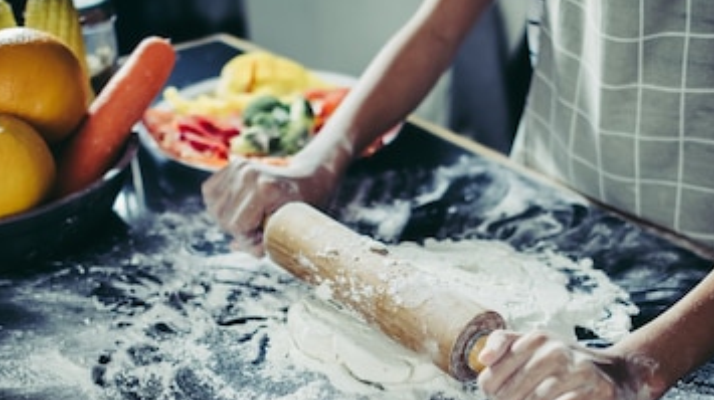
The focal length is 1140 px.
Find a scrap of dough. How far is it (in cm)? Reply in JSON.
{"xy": [473, 280], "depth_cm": 72.2}
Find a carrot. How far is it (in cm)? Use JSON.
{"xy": [113, 115], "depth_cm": 73.4}
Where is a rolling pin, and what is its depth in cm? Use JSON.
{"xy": [385, 290], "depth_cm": 64.7}
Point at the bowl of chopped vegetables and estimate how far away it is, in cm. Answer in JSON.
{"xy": [242, 113], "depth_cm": 90.1}
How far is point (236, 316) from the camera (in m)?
0.70
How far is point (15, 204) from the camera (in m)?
0.69
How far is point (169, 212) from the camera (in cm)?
80.2
